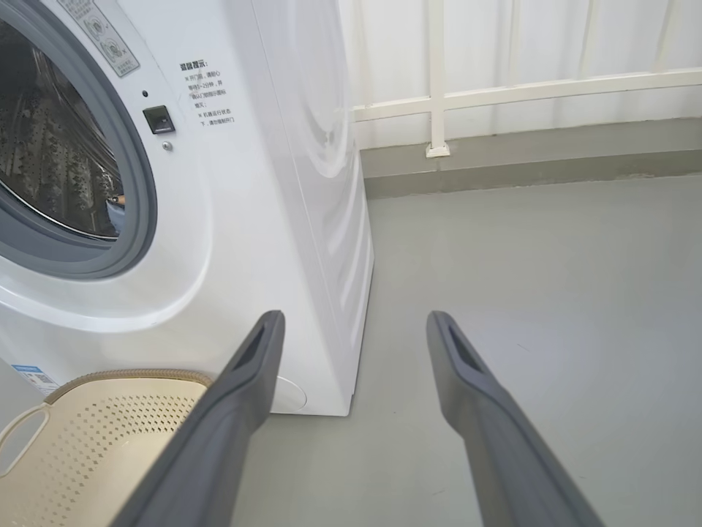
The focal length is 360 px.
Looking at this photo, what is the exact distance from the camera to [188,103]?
0.893 feet

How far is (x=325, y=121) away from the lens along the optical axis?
0.441m

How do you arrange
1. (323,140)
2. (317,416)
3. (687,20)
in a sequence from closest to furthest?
(323,140), (317,416), (687,20)

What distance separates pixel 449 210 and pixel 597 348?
0.519 metres

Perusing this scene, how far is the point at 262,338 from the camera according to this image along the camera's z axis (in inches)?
3.22

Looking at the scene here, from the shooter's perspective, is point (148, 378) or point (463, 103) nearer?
point (148, 378)

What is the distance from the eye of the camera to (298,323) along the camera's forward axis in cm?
40.9

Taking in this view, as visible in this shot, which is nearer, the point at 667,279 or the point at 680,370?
the point at 680,370

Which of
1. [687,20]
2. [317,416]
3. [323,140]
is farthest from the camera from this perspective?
[687,20]

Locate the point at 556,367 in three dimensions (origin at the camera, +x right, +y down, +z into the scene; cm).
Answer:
(30.9, 15.7, 53.9)

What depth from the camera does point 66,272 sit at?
1.430 ft

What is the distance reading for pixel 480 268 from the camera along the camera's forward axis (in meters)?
0.763

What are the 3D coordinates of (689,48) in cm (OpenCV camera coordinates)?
(87.4, -55.4, 88.5)

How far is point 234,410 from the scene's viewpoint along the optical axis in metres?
0.063

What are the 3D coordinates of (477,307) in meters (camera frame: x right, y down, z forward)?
(0.235, 0.083, 0.672)

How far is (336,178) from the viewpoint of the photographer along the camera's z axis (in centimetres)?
49.1

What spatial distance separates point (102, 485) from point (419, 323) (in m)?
0.572

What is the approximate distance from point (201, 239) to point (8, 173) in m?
0.357

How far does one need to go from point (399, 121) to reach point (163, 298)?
89.1cm

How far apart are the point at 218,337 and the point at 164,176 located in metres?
0.206

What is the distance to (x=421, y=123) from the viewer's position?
1083mm

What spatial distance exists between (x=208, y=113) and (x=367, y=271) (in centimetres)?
46.6
